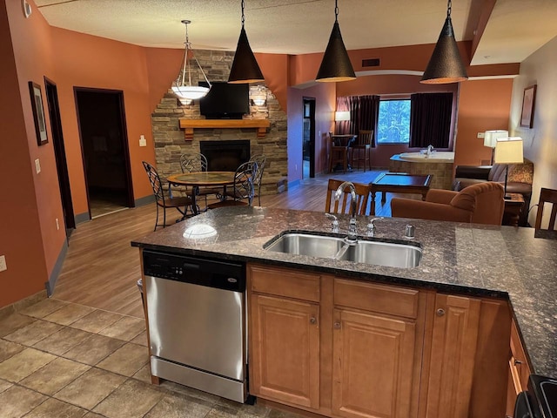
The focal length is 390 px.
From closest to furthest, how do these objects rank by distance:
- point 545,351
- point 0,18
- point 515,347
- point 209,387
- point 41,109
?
1. point 545,351
2. point 515,347
3. point 209,387
4. point 0,18
5. point 41,109

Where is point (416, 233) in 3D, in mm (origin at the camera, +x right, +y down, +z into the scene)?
(769, 138, 2174)

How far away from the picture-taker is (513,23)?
3736 mm

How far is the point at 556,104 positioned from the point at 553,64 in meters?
0.59

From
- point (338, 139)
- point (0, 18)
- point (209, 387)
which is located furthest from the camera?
point (338, 139)

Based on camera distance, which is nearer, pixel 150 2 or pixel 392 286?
pixel 392 286

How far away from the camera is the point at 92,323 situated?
9.89 feet

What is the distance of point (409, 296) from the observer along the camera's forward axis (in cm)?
160

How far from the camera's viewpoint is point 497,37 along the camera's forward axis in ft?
14.4

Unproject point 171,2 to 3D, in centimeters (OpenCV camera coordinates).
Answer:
(-115, -224, 422)

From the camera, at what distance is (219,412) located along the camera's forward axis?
81.5 inches

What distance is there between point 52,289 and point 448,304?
3.40 metres

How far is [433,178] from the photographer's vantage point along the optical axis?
25.7 ft

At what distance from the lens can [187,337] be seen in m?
2.11

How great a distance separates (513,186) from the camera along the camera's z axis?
511 cm

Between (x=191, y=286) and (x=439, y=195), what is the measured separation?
10.6 ft

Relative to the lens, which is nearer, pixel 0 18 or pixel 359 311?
pixel 359 311

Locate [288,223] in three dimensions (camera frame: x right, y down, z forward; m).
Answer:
(0.06, 0.09, 2.43)

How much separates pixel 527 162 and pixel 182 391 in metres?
5.36

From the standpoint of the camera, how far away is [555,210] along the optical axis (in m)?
2.54

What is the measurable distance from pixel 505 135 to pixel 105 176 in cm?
742

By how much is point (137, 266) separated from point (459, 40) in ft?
19.3

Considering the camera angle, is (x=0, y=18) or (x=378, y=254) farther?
(x=0, y=18)
